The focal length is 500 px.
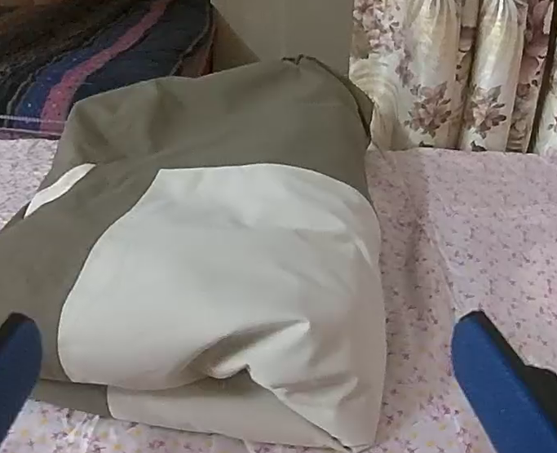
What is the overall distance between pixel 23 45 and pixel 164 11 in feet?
2.694

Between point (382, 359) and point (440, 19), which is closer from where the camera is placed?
point (382, 359)

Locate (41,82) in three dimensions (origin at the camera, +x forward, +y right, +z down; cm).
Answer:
(136.3, -72.0, -42.6)

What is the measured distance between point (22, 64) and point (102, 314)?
1.635 meters

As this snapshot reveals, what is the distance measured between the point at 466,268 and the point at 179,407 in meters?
0.244

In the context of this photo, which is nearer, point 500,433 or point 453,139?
point 500,433

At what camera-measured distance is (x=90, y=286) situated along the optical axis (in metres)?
0.231

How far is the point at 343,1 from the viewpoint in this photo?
2443 millimetres

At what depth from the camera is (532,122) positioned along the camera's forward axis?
0.564 metres

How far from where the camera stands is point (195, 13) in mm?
2257

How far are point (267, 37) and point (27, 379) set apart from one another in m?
2.671

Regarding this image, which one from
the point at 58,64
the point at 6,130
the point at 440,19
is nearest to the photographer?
the point at 440,19

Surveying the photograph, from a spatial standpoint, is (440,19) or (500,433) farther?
(440,19)

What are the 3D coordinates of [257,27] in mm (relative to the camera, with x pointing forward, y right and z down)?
(2526, -105, -1055)

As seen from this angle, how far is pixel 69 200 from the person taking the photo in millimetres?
306

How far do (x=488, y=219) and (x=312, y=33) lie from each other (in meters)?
2.339

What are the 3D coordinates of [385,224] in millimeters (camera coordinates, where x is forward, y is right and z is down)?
(427, 92, 0)

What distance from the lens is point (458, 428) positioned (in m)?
0.257

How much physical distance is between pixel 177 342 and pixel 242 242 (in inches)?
2.63

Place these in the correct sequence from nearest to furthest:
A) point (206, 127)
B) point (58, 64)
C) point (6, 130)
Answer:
point (206, 127), point (6, 130), point (58, 64)

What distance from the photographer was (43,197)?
324 millimetres

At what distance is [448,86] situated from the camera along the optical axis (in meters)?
0.519

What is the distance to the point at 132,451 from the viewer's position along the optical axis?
0.796 ft
